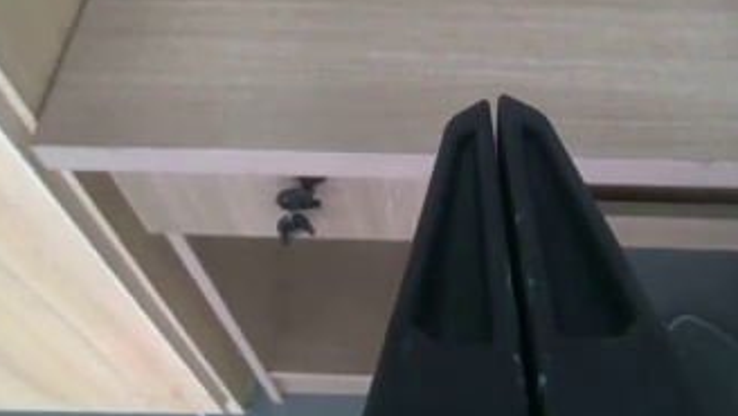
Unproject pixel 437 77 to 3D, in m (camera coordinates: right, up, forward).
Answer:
(0.046, 0.087, 0.494)

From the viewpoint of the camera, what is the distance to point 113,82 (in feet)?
1.657

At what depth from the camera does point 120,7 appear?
53.9 cm

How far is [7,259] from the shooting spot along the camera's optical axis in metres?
0.634

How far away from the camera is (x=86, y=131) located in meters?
0.486

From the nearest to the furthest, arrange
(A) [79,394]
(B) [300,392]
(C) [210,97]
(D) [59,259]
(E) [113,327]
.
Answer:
(C) [210,97] < (D) [59,259] < (E) [113,327] < (A) [79,394] < (B) [300,392]

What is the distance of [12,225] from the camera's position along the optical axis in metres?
0.585

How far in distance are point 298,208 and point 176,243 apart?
0.640ft

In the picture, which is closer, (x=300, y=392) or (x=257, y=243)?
(x=257, y=243)

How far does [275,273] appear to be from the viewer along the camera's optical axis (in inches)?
39.87

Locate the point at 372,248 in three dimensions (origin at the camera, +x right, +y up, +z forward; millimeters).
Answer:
(6, -59, 1099)

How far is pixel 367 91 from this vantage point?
1.608 feet

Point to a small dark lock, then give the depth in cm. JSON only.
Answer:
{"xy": [295, 201], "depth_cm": 50.8}

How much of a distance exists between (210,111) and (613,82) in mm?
266

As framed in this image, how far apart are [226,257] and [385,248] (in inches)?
14.02

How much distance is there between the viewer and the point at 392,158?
1.527 feet

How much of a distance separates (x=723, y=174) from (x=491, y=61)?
0.166 metres

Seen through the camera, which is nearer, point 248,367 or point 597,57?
point 597,57
